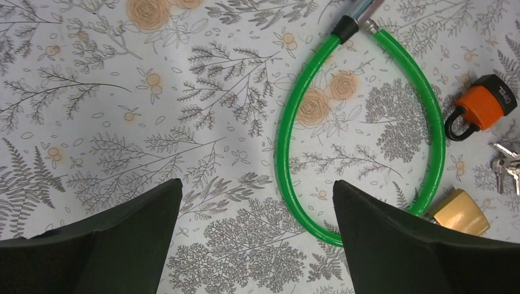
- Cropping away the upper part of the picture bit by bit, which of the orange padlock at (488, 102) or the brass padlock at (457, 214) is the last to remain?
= the brass padlock
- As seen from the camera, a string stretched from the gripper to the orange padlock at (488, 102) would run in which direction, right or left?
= right
